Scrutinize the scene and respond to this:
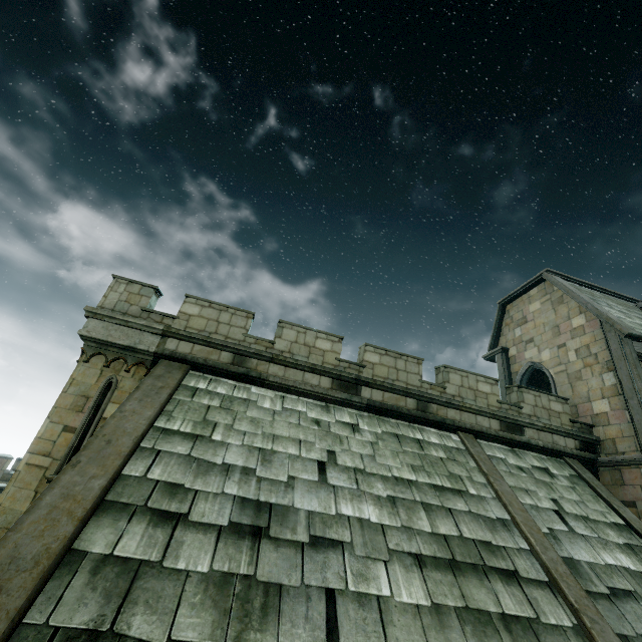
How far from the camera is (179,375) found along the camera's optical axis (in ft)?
28.3

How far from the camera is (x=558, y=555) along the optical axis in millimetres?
6977

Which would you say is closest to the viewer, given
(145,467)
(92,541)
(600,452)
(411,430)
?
(92,541)

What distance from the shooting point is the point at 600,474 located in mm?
11195

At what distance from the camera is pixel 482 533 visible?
23.1 feet

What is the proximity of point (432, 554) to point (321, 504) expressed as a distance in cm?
232

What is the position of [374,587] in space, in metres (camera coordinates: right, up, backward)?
(0.89, -4.41, -5.32)

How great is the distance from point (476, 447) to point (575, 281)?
1113 cm

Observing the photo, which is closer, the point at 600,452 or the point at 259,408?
the point at 259,408

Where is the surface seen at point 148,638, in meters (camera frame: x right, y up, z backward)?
(-2.12, -3.90, -3.95)

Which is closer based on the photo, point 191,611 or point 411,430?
point 191,611

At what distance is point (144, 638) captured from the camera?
3.94 meters

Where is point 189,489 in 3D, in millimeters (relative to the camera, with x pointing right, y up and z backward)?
(-2424, -3087, -5898)

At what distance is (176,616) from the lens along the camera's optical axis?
4.21m

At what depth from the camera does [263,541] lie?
544 centimetres

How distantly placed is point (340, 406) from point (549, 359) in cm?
1071

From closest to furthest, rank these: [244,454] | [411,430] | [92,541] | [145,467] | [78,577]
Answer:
[78,577]
[92,541]
[145,467]
[244,454]
[411,430]

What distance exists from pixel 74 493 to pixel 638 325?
720 inches

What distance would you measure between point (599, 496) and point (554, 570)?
4.80 m

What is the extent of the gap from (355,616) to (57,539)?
175 inches

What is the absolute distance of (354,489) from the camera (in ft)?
23.2

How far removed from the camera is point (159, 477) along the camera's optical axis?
5.91 meters

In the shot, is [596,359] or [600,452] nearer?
[600,452]
